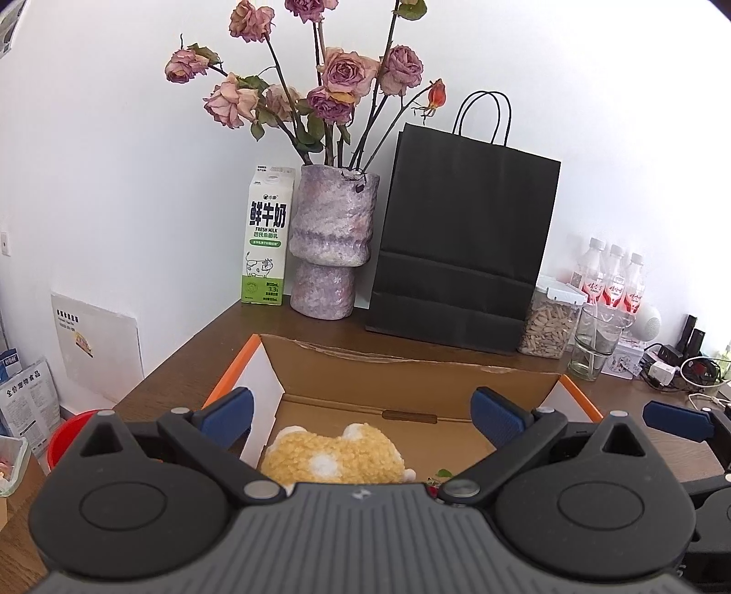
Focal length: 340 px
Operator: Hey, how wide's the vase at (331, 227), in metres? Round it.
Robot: Close to 0.12 metres.
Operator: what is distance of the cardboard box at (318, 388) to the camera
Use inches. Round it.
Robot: Around 13 inches.
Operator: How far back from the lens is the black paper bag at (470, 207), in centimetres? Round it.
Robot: It's 48 centimetres away.
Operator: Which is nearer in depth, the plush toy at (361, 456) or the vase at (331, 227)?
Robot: I'd say the plush toy.
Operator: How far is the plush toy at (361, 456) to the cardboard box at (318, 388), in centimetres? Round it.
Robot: It comes to 13 centimetres.
